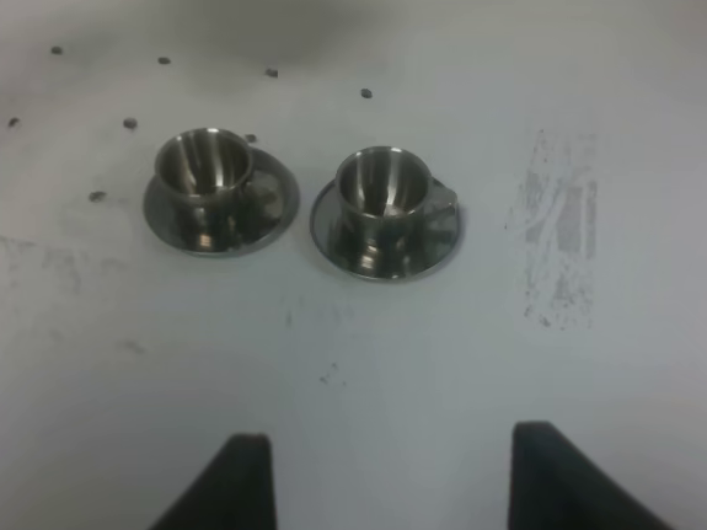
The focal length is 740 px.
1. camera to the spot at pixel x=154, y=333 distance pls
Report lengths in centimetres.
41.7 centimetres.
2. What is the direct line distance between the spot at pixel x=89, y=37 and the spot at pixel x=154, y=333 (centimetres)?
29.1 centimetres.
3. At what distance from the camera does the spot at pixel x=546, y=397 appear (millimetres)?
393 millimetres.
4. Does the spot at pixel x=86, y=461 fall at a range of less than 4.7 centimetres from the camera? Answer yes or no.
No.
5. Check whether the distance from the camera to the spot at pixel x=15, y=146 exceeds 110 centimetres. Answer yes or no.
No.
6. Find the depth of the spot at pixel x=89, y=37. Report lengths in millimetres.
588 millimetres.
